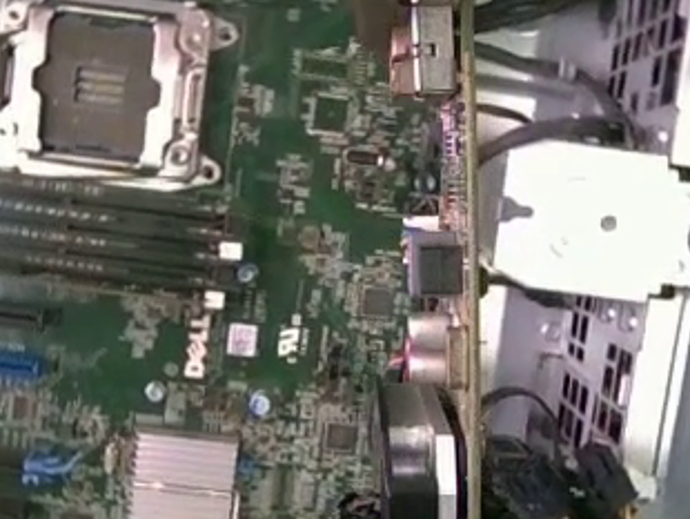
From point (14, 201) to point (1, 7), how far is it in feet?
0.252

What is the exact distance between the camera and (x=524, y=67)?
1.223 ft

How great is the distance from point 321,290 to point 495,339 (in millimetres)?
79

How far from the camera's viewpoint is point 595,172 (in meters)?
0.281

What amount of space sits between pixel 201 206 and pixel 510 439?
155 mm

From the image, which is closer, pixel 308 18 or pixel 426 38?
pixel 426 38

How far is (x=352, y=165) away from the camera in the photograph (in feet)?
1.187

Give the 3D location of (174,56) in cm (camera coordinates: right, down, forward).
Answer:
(-6.7, -8.1, 35.3)

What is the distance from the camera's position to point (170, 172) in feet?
1.174

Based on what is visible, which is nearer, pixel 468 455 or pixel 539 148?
pixel 468 455

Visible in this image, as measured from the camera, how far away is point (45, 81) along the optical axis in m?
0.356

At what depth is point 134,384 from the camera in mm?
367

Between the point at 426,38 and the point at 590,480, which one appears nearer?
the point at 426,38

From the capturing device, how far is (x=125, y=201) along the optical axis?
35.9cm

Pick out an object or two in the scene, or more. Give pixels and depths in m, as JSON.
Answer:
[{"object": "gpu", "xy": [439, 395], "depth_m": 0.144}]

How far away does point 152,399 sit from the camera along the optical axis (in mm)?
366

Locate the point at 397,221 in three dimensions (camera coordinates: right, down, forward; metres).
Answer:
(0.022, -0.016, 0.364)
